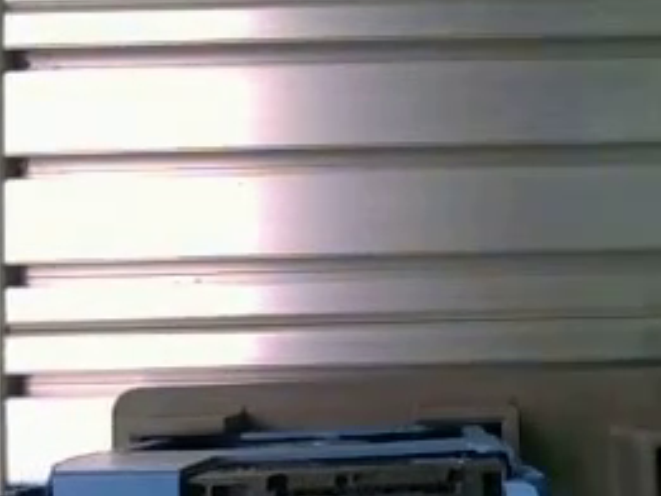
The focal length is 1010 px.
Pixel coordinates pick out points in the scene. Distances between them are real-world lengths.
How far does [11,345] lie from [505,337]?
179mm

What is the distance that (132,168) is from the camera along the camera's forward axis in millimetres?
376

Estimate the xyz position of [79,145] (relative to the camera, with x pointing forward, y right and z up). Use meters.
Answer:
(0.378, -0.091, 0.037)

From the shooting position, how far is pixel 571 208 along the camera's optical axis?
1.185 ft

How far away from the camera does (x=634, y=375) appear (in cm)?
34.8

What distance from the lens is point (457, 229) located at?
0.364 m

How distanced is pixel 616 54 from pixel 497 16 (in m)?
0.046

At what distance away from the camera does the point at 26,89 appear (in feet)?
1.253

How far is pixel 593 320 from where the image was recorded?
0.357m

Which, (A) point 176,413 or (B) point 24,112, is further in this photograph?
(B) point 24,112

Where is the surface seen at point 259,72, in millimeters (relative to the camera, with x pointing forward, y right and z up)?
(375, -25, 64)

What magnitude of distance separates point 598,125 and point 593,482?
5.09 inches

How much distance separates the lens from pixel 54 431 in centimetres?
36.8

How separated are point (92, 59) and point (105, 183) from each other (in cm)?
4.6

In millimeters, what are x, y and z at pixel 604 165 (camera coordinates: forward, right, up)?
(362, 100, 30)

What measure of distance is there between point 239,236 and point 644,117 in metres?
0.154

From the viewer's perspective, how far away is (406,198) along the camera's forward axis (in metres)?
0.366

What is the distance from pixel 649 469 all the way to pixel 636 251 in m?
0.088

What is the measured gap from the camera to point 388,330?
0.362 meters
